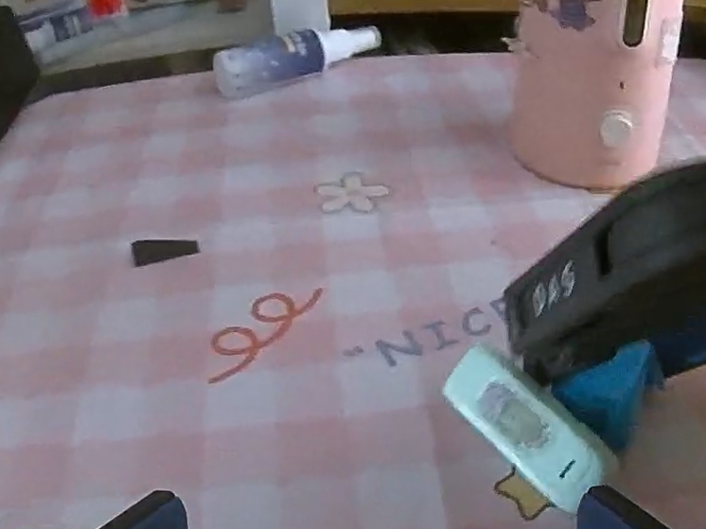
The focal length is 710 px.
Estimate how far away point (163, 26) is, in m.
0.55
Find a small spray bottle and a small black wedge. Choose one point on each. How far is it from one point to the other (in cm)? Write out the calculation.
Small spray bottle: at (288, 58), depth ~ 44.2 cm
Small black wedge: at (163, 251), depth ~ 32.5 cm
Offset across the image ~ 14.8 cm
Depth offset = 44.2 - 32.5 = 11.7 cm
Straight-line distance = sqrt(offset across the image**2 + depth offset**2) = sqrt(14.8**2 + 11.7**2) = 18.9 cm
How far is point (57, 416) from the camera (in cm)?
25.6
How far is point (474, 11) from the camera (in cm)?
50.2
